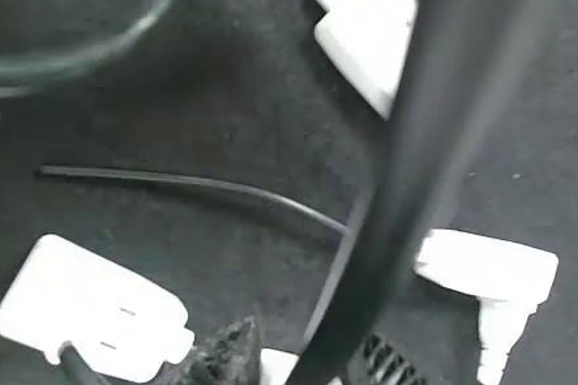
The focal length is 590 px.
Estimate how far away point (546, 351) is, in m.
0.283
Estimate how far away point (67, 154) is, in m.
0.185
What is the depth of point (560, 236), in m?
0.275
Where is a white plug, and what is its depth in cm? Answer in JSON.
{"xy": [68, 296], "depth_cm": 17.3}
